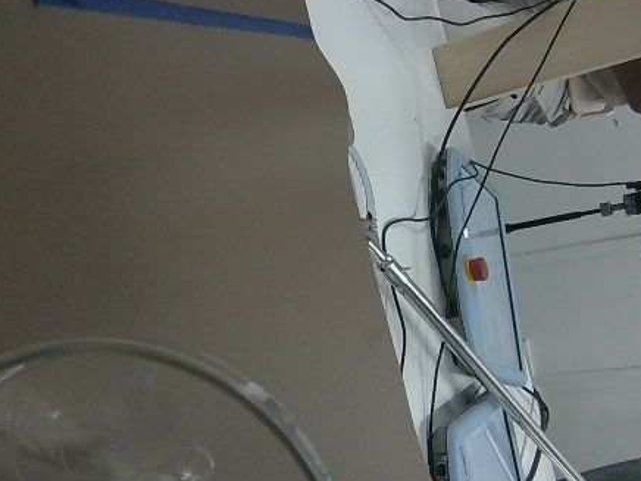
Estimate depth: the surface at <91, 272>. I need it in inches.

9.9 in.

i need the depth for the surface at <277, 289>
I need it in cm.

35.5 cm.

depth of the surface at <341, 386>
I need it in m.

0.393 m.

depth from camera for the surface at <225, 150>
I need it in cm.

33.8 cm.

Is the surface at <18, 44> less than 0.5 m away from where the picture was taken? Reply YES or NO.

YES.

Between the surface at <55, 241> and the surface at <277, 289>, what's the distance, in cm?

13.9 cm.

